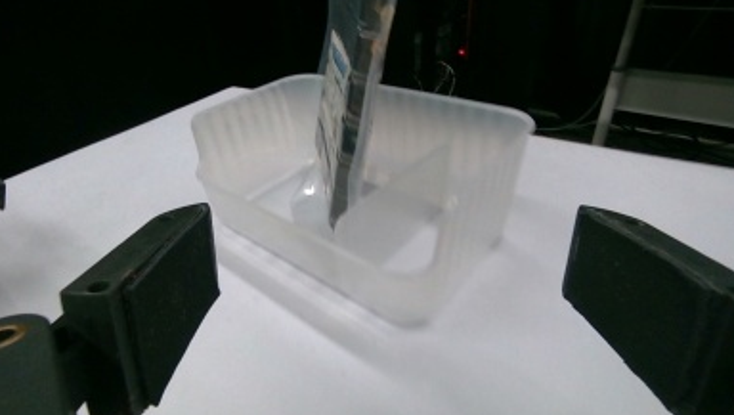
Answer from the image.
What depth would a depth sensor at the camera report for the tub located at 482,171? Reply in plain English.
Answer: The range from the camera to the tub located at 482,171 is 23.1 centimetres.
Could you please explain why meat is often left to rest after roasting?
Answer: Resting helps the meat keep its juices when it is sliced.
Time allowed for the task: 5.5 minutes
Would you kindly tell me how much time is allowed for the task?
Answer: 5.5 minutes
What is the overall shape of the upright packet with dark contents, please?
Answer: Long and narrow
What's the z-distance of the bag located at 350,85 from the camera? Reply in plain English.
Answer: From the lens, the bag located at 350,85 is about 22.8 centimetres away.
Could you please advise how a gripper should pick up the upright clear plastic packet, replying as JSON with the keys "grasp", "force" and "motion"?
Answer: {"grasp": "pinch the packet across its narrow sides near the upper part", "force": "gentle but firm", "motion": "lift straight up"}
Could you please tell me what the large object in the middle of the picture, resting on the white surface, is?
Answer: It is a translucent plastic container with an open top.
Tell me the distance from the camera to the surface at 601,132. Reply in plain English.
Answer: The distance from the camera to the surface at 601,132 comes out to 154.4 centimetres.
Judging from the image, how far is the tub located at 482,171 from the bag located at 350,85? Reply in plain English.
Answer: The distance of the tub located at 482,171 from the bag located at 350,85 is about 8.6 centimetres.
